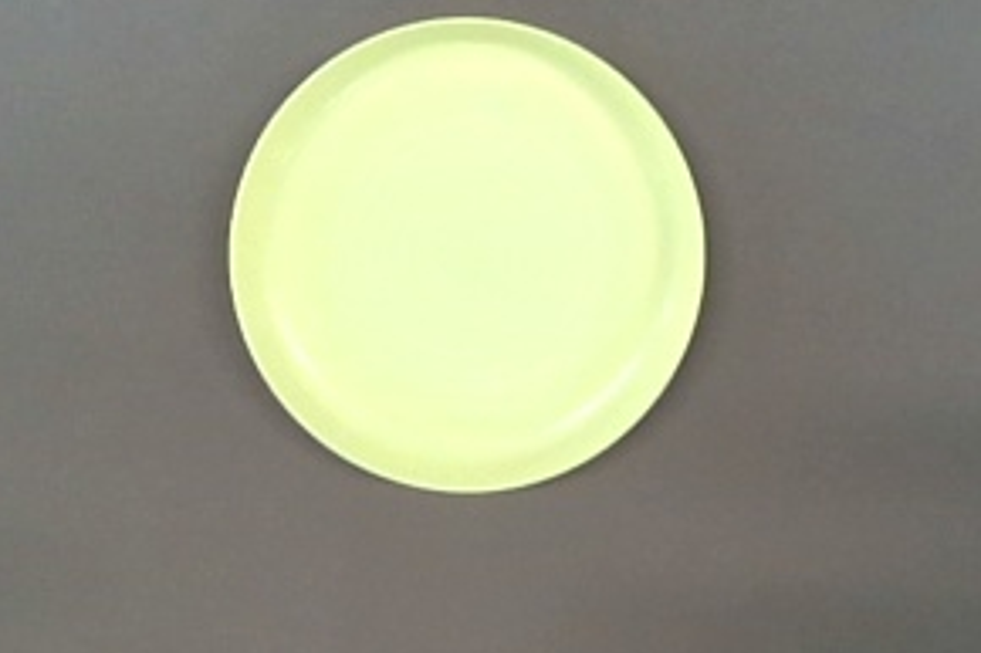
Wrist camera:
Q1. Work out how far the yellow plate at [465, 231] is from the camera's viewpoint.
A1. Close to 52.3 centimeters.

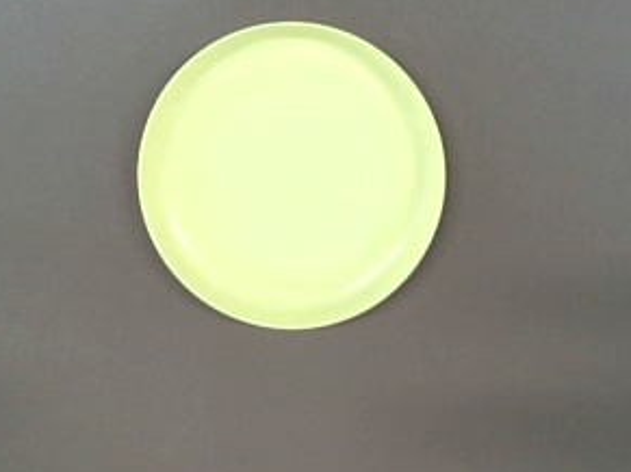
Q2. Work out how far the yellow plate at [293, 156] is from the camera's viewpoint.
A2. Close to 51.7 centimeters.

